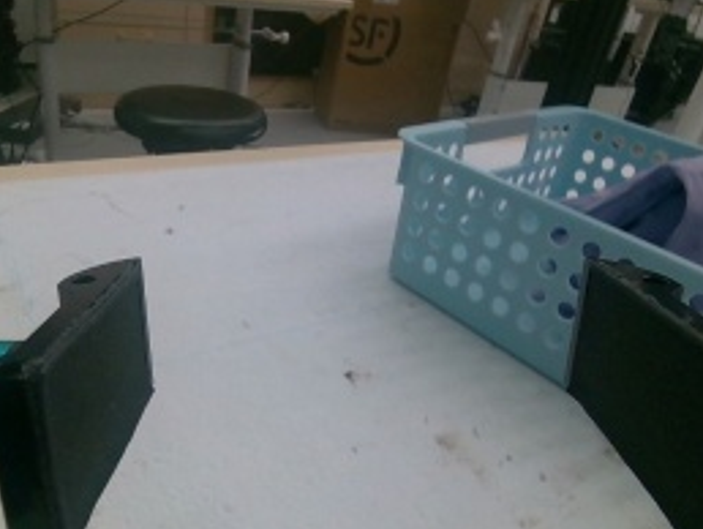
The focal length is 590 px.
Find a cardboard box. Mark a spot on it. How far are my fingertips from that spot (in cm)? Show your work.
Where the fingertips would meet: at (358, 327), depth ≈ 11.4 cm
Cardboard box: at (391, 44), depth ≈ 250.8 cm
Forward = object depth - fingertip depth = 250.8 - 11.4 = 239.4 cm
Right of the fingertips ≈ 34.2 cm
Down from the fingertips ≈ -104.2 cm
Straight-line distance = √(forward² + right² + down²) = √(239.4² + 34.2² + (-104.2)²) = 263.3 cm
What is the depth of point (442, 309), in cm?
32.5
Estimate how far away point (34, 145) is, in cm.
194.4
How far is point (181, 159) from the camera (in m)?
0.46
